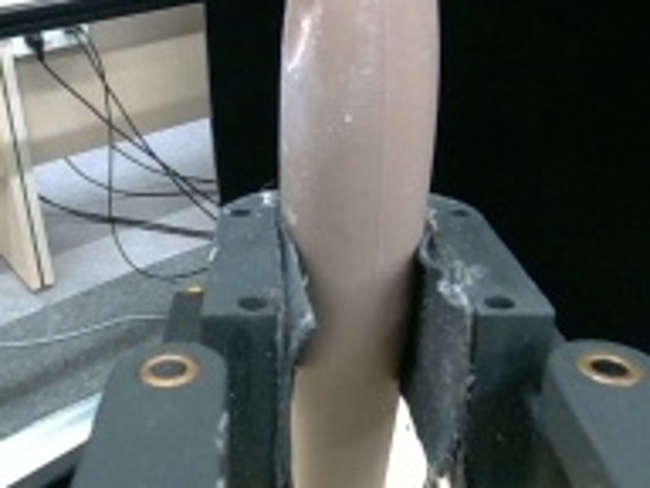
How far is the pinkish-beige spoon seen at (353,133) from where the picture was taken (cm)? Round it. It's roughly 8 centimetres from the lens.
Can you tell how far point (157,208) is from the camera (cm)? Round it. It's about 211 centimetres away.
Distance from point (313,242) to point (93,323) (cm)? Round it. My estimate is 168 centimetres.
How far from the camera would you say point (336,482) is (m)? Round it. It's about 0.11 metres away.
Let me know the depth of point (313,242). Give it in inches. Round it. That's 4 inches.
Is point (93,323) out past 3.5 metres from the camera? no
